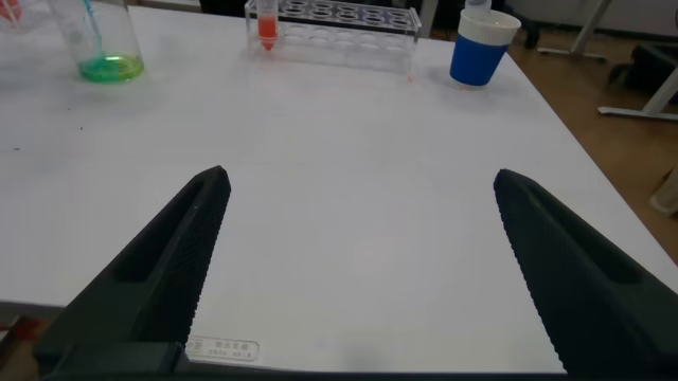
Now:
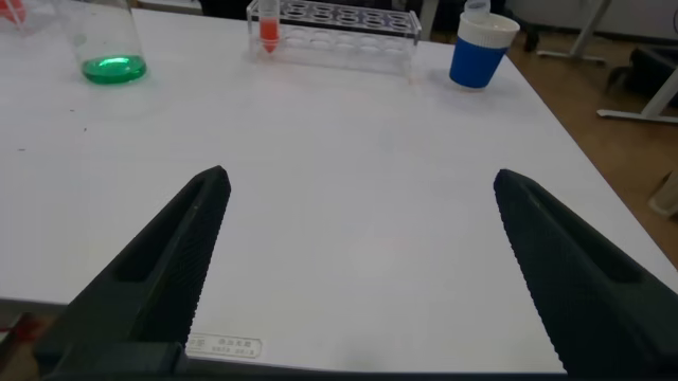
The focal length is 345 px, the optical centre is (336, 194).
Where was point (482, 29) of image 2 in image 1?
[483, 26]
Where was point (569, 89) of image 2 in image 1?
[570, 86]
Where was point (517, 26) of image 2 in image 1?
[518, 23]
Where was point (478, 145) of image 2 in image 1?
[478, 143]
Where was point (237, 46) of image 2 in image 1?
[235, 43]
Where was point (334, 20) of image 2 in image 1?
[333, 17]
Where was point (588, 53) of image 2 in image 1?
[589, 50]
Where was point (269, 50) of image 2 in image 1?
[268, 47]
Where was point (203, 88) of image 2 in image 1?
[201, 86]
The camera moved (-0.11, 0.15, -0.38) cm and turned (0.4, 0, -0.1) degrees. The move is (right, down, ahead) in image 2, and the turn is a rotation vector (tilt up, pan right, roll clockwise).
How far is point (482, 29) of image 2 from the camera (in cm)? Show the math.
In image 1: (483, 26)
Lens distortion: small
Corrected for the turn = (483, 26) rotated by (-0.4, 0, 0.1) degrees = (483, 29)
Shift in x = 483 - 482 = 1 px, too small to triangulate
Estimated depth ~ 44.0 cm
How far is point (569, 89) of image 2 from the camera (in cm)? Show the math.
In image 1: (570, 86)
Lens distortion: small
Corrected for the turn = (570, 86) rotated by (-0.4, 0, 0.1) degrees = (570, 89)
Shift in x = 570 - 569 = 1 px, too small to triangulate
Estimated depth ~ 229.2 cm
